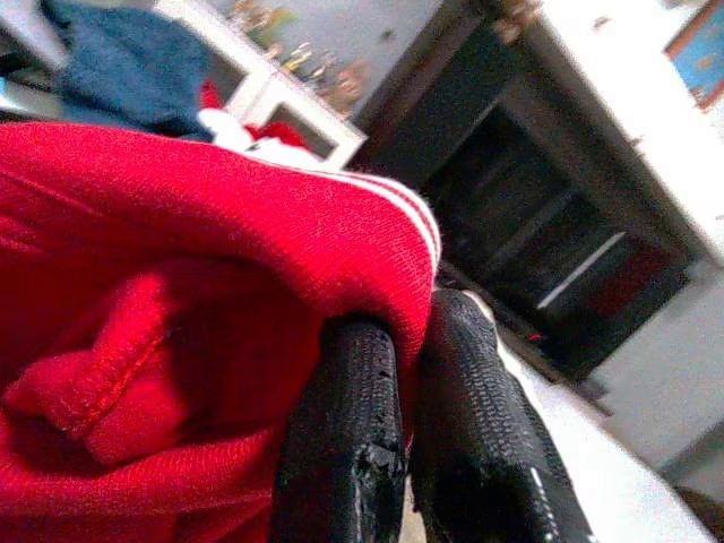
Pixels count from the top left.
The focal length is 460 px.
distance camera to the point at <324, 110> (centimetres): 140.9
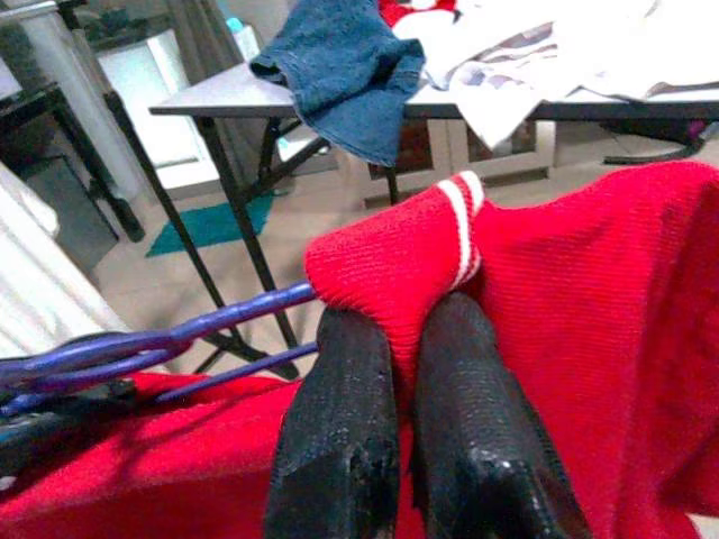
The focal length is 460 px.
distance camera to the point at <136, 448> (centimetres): 12.6
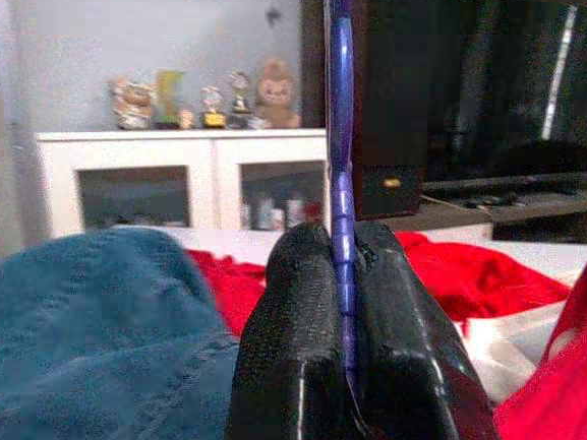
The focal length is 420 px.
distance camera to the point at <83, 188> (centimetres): 89.3
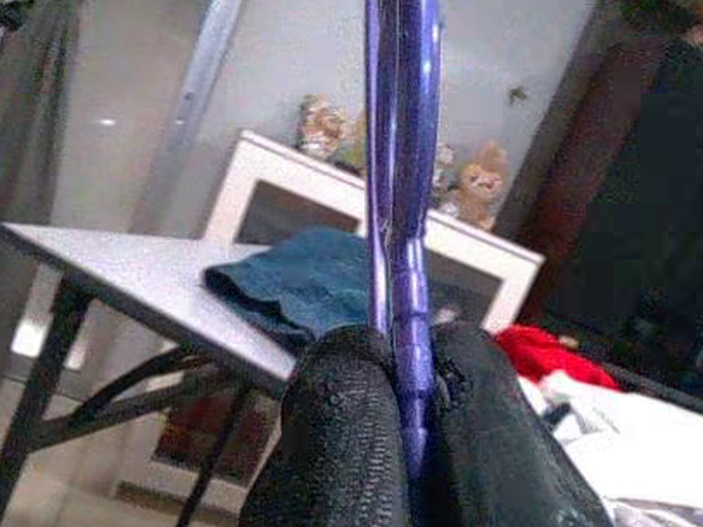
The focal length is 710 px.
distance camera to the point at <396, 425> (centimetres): 6.9
